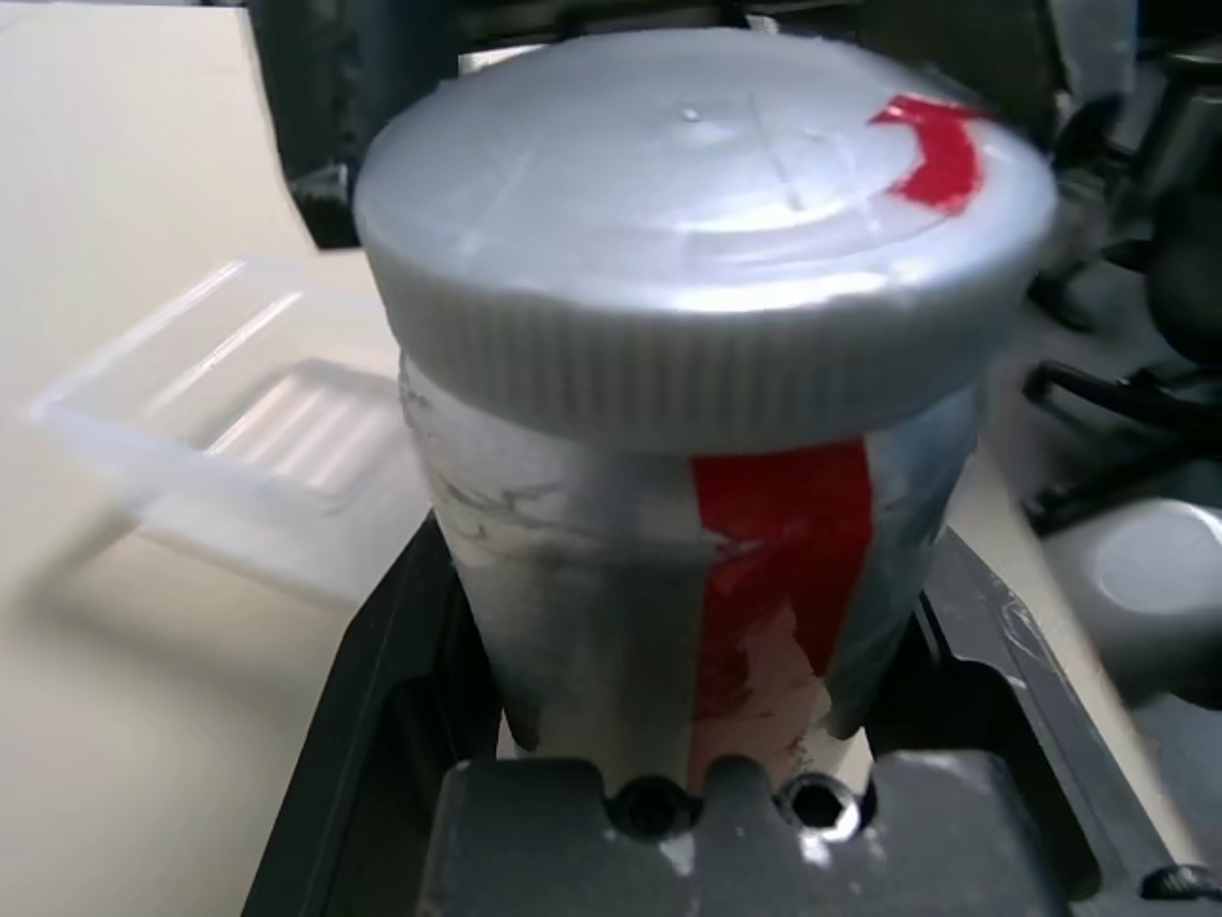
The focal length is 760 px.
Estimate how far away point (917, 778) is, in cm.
6.4
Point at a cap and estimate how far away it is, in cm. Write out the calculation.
Location: (684, 239)
Opposite edges: (361, 240), (1041, 240)
Span in pixels = 1041 - 361 = 680 px
Physical span: about 5.1 cm
Distance = focal length * physical span / span in pixels = 760 * 5.1 / 680 = 5.7 cm
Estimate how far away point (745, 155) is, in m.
0.061
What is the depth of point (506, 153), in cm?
6.3
